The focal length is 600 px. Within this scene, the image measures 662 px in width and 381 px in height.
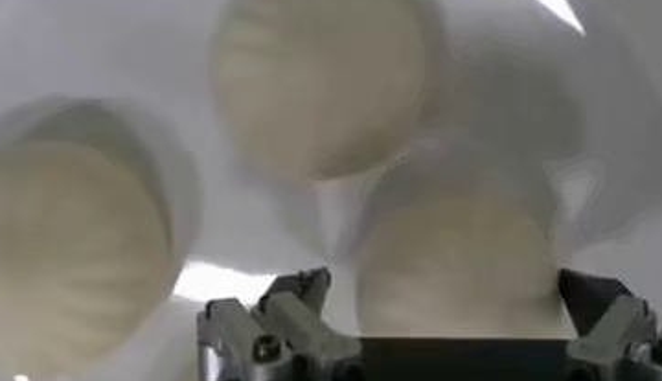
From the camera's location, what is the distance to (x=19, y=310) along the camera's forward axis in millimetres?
224

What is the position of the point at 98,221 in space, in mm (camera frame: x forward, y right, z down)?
(243, -86, 11)

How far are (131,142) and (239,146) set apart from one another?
0.043 meters

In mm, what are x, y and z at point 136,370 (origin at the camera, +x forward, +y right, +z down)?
(258, -75, 71)

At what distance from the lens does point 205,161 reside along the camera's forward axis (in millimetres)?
247

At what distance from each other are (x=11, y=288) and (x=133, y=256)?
3.8cm

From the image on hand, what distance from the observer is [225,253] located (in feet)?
0.817

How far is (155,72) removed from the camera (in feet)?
0.800

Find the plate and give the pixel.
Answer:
(558,37)

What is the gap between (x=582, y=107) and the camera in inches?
9.08

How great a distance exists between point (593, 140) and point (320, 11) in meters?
0.120

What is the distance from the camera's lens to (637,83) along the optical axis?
0.744 feet

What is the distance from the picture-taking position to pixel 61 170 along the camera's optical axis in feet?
0.844

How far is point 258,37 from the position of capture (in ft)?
0.757

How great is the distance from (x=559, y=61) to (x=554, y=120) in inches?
0.94
